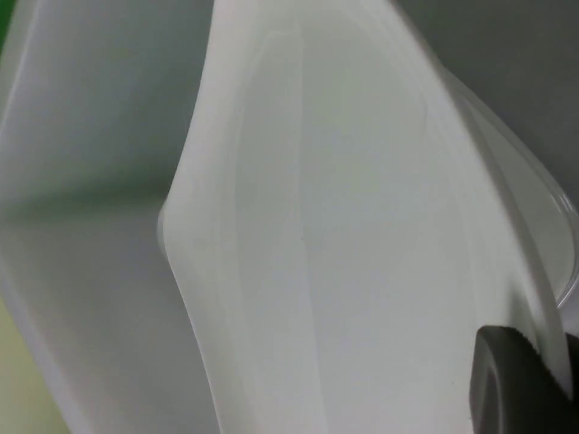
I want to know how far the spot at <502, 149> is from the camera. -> About 10.2 inches
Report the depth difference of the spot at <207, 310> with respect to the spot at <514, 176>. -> About 3.9 inches
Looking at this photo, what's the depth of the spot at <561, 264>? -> About 9.2 inches
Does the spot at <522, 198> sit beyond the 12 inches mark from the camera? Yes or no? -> No
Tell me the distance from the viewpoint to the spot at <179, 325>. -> About 15.3 inches
